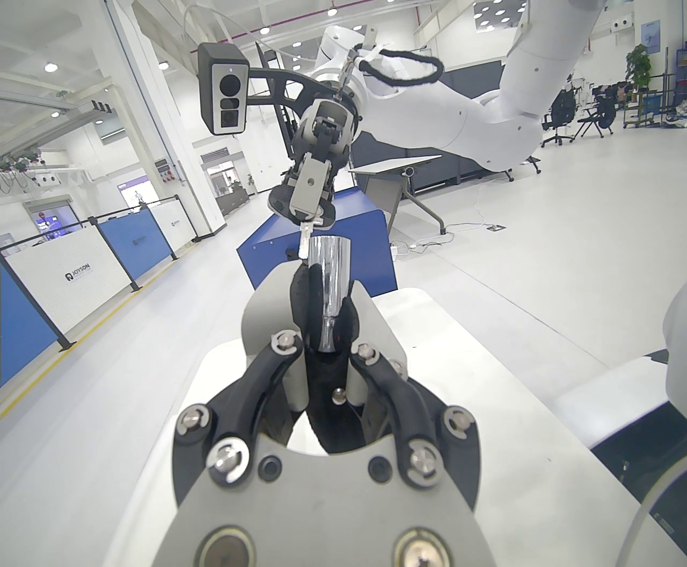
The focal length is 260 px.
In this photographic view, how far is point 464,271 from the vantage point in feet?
6.10

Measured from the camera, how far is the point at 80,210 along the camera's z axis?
4.79 metres

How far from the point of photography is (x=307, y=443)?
378 millimetres

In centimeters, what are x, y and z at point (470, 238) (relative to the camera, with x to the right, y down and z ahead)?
(130.6, -45.8, 232.5)

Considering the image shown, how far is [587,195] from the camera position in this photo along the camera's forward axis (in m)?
2.41

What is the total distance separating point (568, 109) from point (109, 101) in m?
8.70

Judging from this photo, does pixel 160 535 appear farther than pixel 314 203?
Yes

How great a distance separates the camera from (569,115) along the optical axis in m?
4.64

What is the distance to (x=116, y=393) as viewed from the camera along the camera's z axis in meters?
1.67

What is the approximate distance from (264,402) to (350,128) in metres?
0.24

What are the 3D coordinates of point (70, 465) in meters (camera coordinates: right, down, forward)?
(-1.345, 0.925, 1.200)

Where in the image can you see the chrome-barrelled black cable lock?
(327, 267)

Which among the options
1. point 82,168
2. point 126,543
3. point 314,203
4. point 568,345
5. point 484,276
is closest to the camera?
point 314,203

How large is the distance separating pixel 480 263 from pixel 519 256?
27.1 cm

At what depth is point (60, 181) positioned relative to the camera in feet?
14.94

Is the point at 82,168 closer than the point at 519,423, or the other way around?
the point at 519,423

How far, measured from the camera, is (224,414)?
0.226 ft

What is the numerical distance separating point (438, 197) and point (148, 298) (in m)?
4.33
